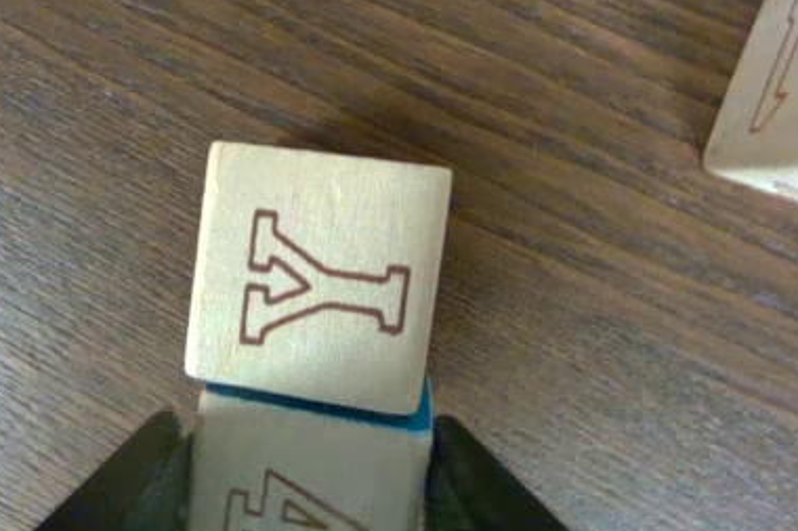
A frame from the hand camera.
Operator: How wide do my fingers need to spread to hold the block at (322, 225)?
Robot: Somewhere near 29 millimeters.
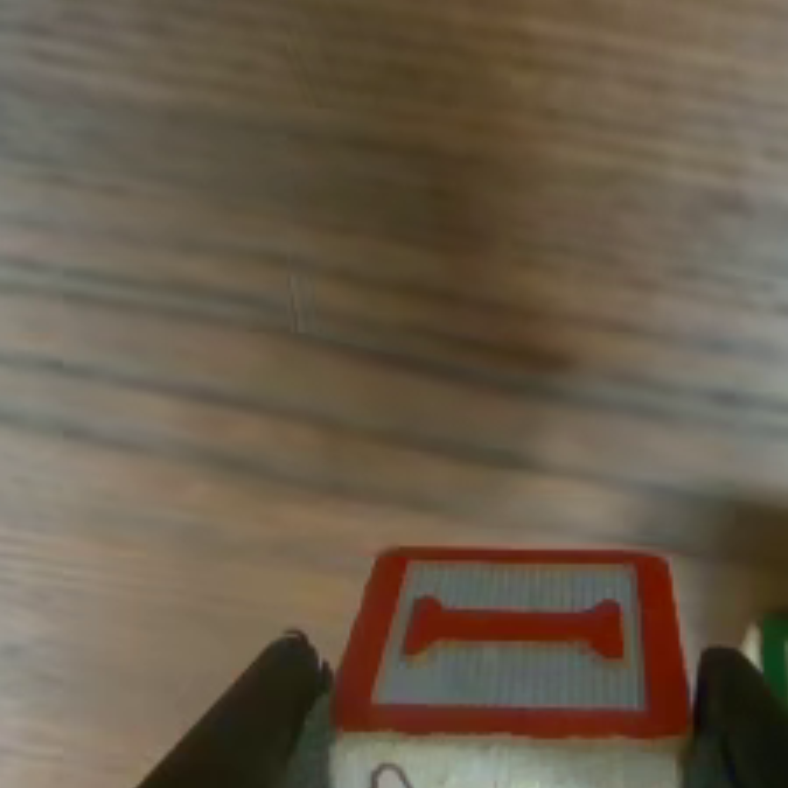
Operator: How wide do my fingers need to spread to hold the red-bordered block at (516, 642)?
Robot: Somewhere near 27 millimeters.
